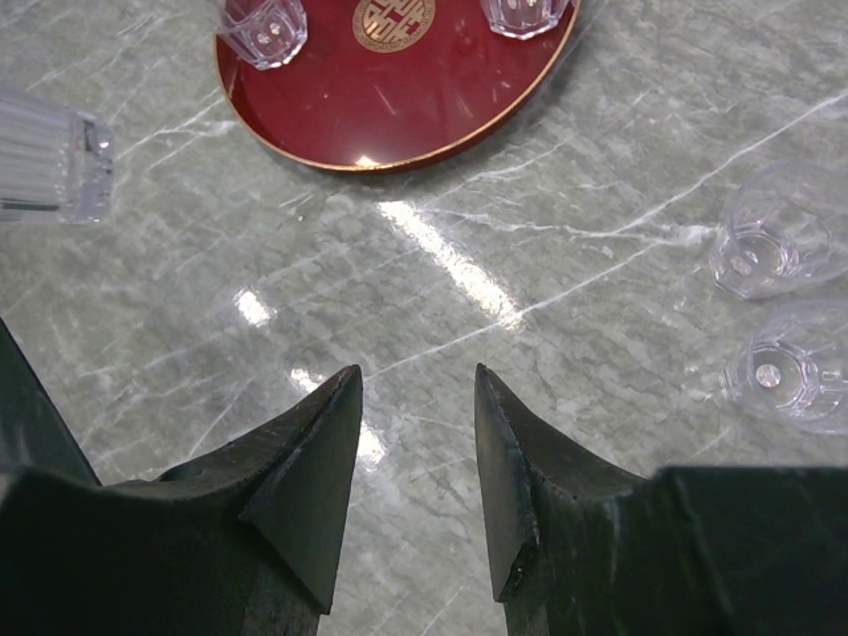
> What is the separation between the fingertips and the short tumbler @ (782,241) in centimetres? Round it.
29
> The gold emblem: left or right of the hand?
left
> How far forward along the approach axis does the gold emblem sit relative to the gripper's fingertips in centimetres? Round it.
37
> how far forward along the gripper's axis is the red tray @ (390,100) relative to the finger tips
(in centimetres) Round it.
31
